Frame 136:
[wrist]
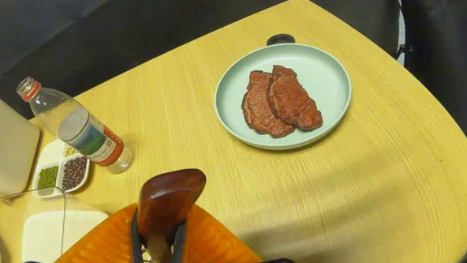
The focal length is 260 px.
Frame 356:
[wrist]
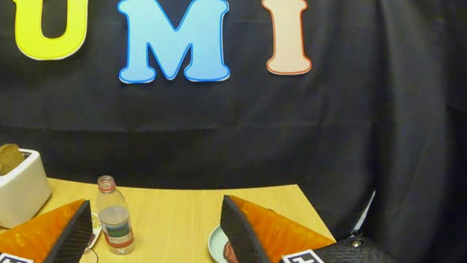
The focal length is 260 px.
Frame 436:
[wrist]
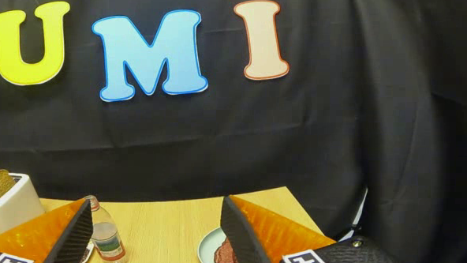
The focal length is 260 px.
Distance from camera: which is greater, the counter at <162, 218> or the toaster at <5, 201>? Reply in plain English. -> In this photo, of the counter at <162, 218> and the toaster at <5, 201>, the more distant one is the counter.
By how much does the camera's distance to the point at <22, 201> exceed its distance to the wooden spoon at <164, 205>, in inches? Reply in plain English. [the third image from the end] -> The point at <22, 201> is farther from the camera than the wooden spoon at <164, 205> by 11.4 in.
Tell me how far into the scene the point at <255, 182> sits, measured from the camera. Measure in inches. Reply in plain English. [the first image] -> The z-distance from the camera to the point at <255, 182> is 12.2 in.
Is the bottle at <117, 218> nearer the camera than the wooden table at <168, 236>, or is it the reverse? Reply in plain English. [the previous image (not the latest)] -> Comparing how far the bottle at <117, 218> and the wooden table at <168, 236> are from the camera, the nearer is the bottle.
